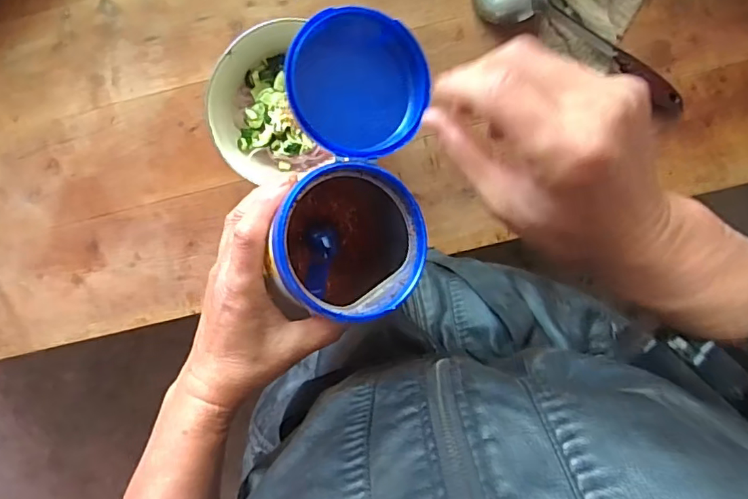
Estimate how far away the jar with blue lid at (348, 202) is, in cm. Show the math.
Edges: (350, 6), (346, 324)
Real span ≈ 23.3 cm
Apparent span = √((350 - 346)² + (324 - 6)²) = 318 px
Focal length ≈ 520 px
Depth = focal length · real span / apparent span = 520 · 23.3 / 318 = 38.1 cm
